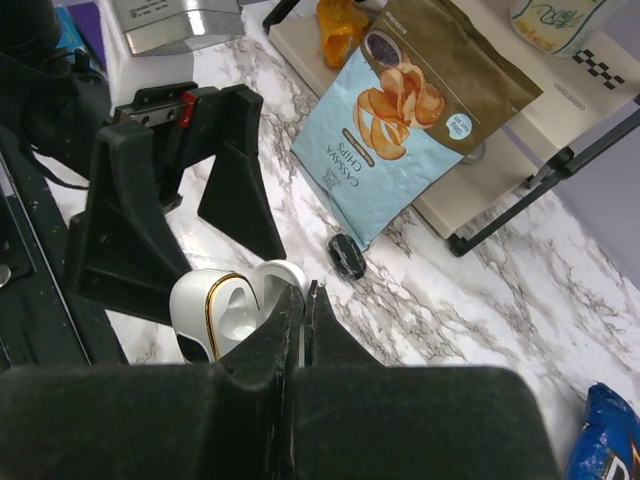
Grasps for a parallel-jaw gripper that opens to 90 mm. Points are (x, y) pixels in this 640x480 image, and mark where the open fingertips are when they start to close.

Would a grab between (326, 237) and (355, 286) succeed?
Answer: Yes

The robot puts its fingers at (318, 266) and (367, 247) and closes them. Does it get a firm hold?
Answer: No

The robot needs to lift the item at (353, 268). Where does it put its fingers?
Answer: [[317, 241], [371, 279]]

